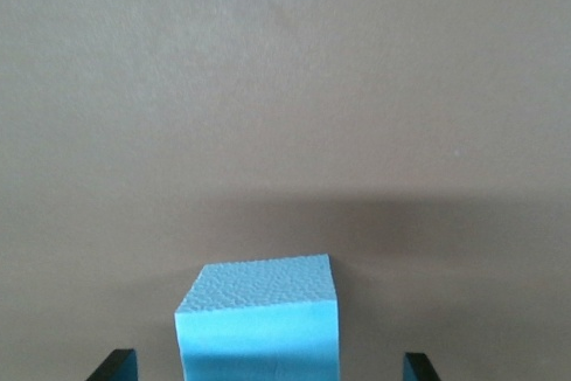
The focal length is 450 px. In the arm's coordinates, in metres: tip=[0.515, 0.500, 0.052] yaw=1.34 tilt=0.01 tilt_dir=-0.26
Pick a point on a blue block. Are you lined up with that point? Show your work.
Blue block: at (263, 376)
Spot straight below the gripper: (274, 361)
Gap right in the picture ≈ -0.004 m
Gap up in the picture ≈ -0.002 m
Picture right, in the arm's axes = (cos(yaw), sin(yaw)) = (cos(1.34), sin(1.34)) = (0.229, 0.973)
Picture up, in the arm's axes = (-sin(yaw), cos(yaw)) = (-0.973, 0.229)
Move = gap right · picture right + gap up · picture up = -0.004 · (0.229, 0.973) + (-0.002) · (-0.973, 0.229) = (0.001, -0.004) m
Target = tip + move = (0.515, 0.500) + (0.001, -0.004) = (0.516, 0.496) m
Length of the move = √(0.001² + (-0.004)²) = 0.004 m
Lined up (within 0.02 m)? 0.004 < 0.02, so yes
